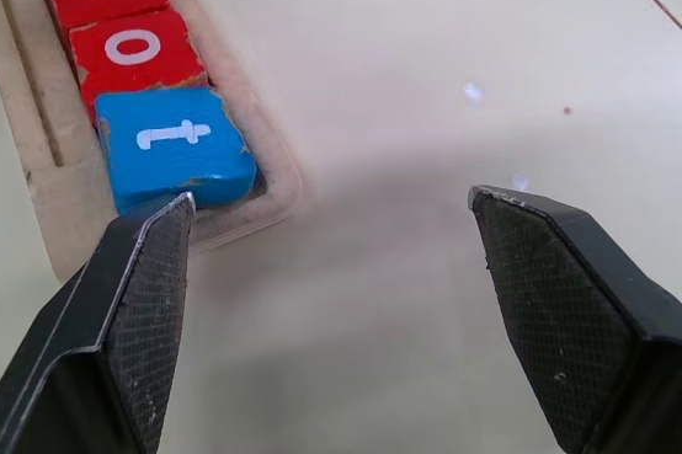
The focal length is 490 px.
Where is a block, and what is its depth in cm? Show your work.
Pixel: (171, 142)
Opposite edges: (106, 154), (244, 143)
Span in the image = sqrt((244 - 106)^2 + (154 - 143)^2) = 138 px
Actual span: about 3.1 cm
Depth = focal length * actual span / span in the image = 490 * 3.1 / 138 = 11.0 cm
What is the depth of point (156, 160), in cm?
10.6
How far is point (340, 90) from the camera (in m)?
0.144
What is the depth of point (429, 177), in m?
0.130
